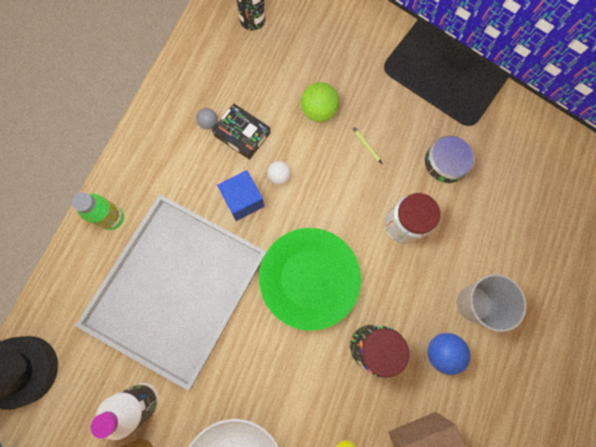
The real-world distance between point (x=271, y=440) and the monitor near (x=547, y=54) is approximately 75.1 centimetres.
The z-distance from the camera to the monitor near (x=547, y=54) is 64.0 centimetres.
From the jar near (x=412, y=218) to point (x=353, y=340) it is 22.1 centimetres.
